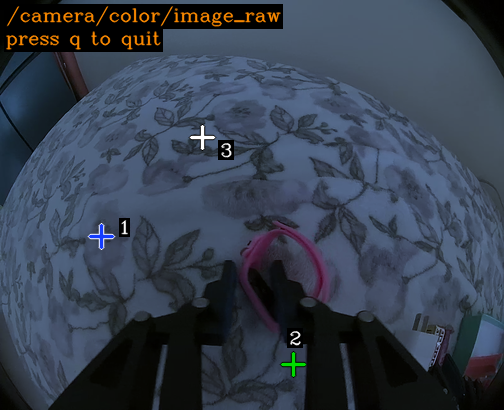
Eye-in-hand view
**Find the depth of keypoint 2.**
Maybe 0.098 metres.

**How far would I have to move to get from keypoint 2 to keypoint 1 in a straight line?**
Close to 0.184 metres.

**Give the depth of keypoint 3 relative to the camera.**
Depth: 0.183 metres.

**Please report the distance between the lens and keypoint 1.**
That's 0.134 metres.

